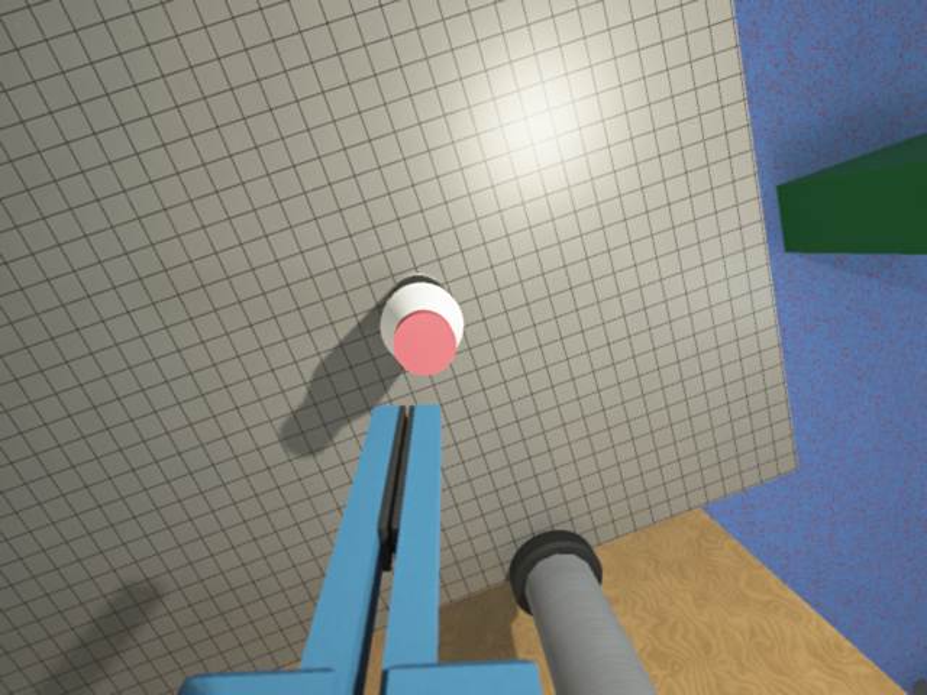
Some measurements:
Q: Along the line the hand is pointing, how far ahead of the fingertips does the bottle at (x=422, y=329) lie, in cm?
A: The fingertips would draw even with the bottle at (x=422, y=329) after a forward move of 10.5 centimeters.
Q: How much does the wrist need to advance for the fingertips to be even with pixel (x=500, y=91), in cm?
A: In the pointing direction, the distance still to close between the jaws and pixel (x=500, y=91) is 29.1 centimeters.
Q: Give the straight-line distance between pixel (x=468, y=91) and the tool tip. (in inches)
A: The gap between the jaw tips and pixel (x=468, y=91) is about 12.0 inches.
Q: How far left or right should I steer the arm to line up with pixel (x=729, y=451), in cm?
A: The lateral offset of pixel (x=729, y=451) from the gripper fingertips is 28.4 centimeters right.
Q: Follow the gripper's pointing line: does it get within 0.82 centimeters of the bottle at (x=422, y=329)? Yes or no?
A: No
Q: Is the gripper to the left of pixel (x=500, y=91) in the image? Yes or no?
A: Yes
